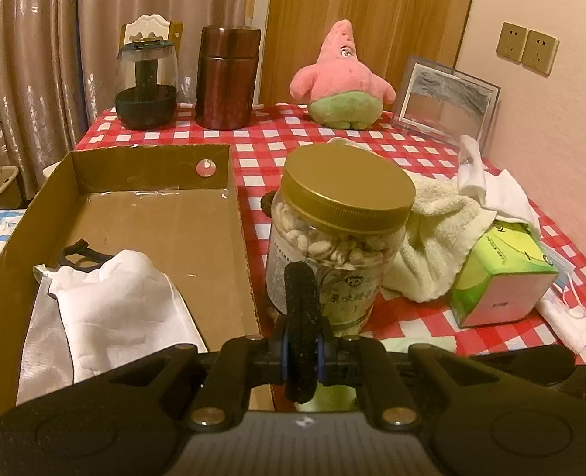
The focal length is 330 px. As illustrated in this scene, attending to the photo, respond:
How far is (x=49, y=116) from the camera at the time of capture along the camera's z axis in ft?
4.071

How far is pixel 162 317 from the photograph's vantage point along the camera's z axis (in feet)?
0.774

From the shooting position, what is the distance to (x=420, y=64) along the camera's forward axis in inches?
23.82

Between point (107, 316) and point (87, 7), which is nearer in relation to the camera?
point (107, 316)

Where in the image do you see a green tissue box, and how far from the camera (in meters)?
(505, 282), 0.235 meters

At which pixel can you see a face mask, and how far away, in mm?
(570, 312), 270 mm

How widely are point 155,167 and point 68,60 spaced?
53.19 inches

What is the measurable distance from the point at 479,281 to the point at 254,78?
50.5 centimetres

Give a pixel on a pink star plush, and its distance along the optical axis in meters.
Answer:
[341, 77], 0.555 meters

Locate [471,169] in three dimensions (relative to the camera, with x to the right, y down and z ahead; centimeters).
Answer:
(17.5, -6.9, 28.1)

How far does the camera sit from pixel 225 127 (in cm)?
56.7

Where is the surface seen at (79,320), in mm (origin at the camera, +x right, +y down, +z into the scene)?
(-137, 52, 171)

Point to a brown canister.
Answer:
[225, 77]

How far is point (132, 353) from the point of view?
0.643ft

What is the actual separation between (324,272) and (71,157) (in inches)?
13.51

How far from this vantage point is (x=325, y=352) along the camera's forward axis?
0.325 feet

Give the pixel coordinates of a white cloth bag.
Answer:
[108,299]

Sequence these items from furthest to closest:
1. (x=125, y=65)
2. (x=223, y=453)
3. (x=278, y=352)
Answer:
(x=125, y=65)
(x=278, y=352)
(x=223, y=453)

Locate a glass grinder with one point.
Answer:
(147, 81)

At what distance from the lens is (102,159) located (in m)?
0.346

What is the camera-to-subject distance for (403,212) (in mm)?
194

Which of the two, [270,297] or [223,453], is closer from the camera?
[223,453]

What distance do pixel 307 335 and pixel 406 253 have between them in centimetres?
24.4
